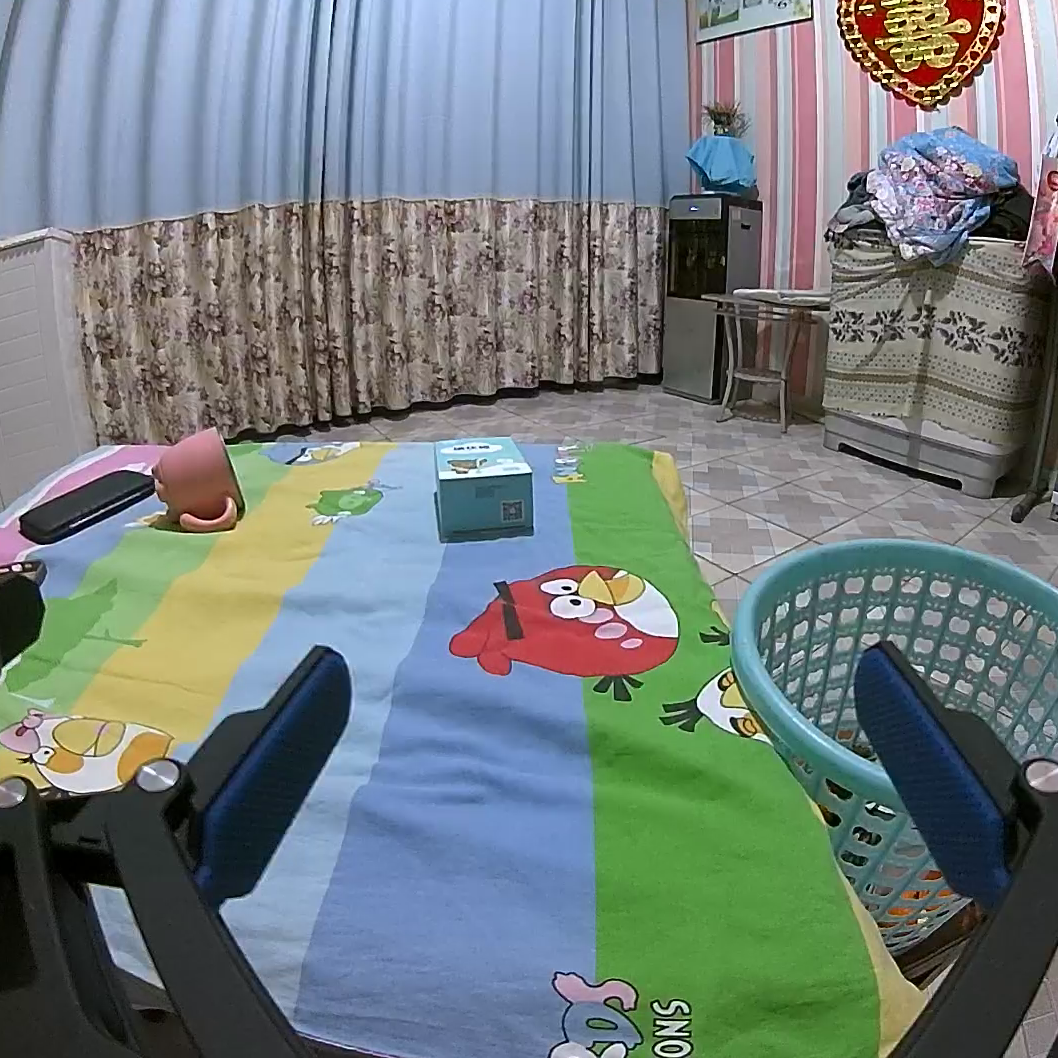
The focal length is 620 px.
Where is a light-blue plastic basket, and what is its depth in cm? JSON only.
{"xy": [999, 642], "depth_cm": 36.1}
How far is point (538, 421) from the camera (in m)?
2.616
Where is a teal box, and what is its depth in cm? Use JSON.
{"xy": [483, 475], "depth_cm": 44.9}
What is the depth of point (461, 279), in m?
2.638
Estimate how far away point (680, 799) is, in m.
0.219
